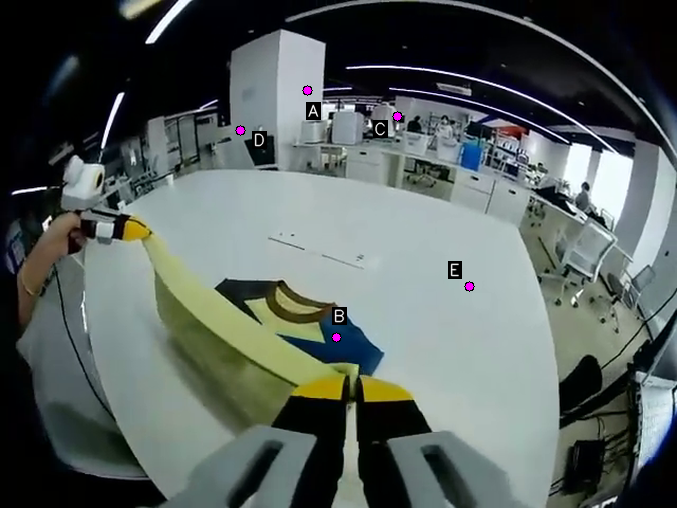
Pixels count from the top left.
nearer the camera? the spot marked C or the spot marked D The spot marked D
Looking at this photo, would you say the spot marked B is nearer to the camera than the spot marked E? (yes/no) Yes
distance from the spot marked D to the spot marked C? ~2.79 m
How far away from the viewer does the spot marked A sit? ~2.16 m
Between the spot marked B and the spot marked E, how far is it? ~0.31 m
